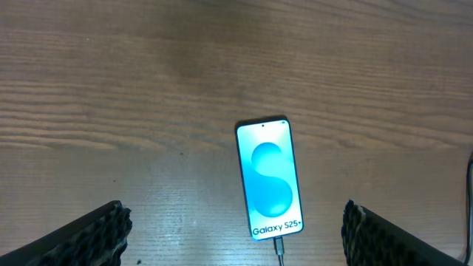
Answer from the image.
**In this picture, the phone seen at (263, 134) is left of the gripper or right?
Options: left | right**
right

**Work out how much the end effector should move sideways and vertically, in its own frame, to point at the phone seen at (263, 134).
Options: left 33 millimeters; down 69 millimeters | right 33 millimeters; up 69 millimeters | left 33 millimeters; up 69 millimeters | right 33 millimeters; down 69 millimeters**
right 33 millimeters; down 69 millimeters

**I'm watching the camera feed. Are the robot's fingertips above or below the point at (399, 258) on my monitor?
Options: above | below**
above

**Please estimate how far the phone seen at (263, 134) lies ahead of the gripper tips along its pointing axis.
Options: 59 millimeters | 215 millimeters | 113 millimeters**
215 millimeters

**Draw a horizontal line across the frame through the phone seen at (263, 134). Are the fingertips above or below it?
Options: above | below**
below

